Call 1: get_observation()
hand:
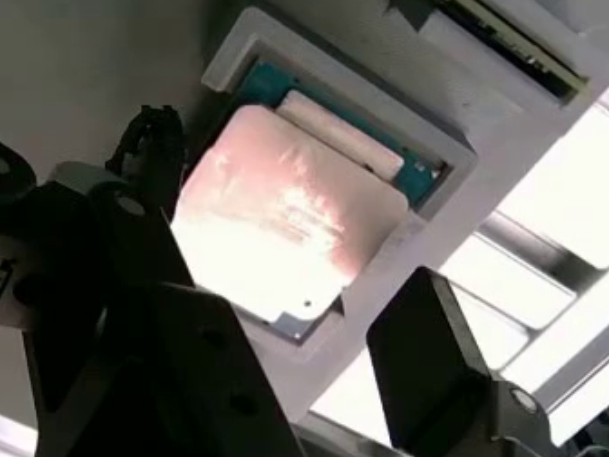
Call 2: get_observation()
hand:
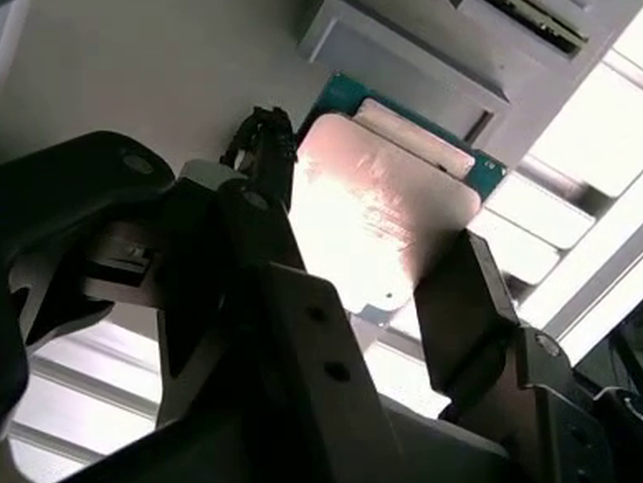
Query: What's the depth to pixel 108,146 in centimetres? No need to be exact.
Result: Approximately 11 cm.
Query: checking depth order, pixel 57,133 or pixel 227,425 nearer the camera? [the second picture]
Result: Pixel 227,425.
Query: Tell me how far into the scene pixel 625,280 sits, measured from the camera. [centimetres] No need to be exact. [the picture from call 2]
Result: Approximately 23 cm.
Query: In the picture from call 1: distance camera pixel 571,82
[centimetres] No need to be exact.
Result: Approximately 13 cm.
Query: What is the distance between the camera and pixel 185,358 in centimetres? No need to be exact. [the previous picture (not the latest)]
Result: Approximately 8 cm.
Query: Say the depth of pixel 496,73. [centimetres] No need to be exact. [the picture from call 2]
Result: Approximately 18 cm.
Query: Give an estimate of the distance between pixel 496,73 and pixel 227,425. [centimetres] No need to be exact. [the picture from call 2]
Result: Approximately 14 cm.
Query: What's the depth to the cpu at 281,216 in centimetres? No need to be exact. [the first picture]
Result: Approximately 15 cm.
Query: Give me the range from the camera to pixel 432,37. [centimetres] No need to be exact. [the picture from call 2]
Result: Approximately 18 cm.
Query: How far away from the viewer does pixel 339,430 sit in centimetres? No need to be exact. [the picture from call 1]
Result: Approximately 22 cm.
